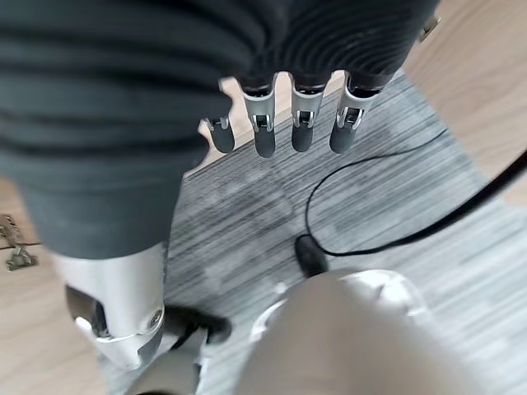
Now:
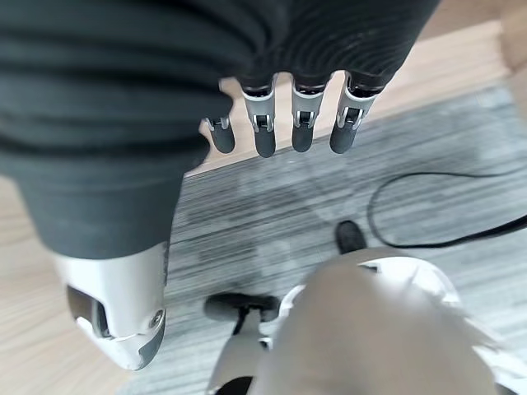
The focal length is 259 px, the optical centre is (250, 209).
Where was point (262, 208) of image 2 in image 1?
[196, 228]
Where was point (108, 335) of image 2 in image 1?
on the gripper
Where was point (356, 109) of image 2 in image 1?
on the gripper
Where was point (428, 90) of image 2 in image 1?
hidden
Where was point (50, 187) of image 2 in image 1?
on the gripper
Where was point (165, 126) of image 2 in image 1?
on the gripper
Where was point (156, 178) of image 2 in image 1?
on the gripper
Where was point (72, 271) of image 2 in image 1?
on the gripper
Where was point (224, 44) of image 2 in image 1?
on the gripper
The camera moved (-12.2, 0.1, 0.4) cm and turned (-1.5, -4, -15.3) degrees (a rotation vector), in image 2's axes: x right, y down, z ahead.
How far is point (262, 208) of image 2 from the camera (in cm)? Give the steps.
In image 1: (196, 228)
Lens distortion: small
Corrected for the turn = (196, 228) rotated by (1.5, 4, 15.3) degrees = (212, 209)
Disparity in x = 212 − 262 = -50 px
Pixels from centre = 212 − 250 = -38 px
Depth = (focal length × move right − pixels from centre × move ahead) / disparity = (259 × (-12.2) − (-38) × 0.4) / (-50) = (-3159.8 − (-15.2)) / (-50) = -3144.6 / (-50) = 62.9 cm
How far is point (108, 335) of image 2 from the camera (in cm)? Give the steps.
In image 1: it moves with the camera, so can't triangulate
Estimated depth ≈ 7.7 cm
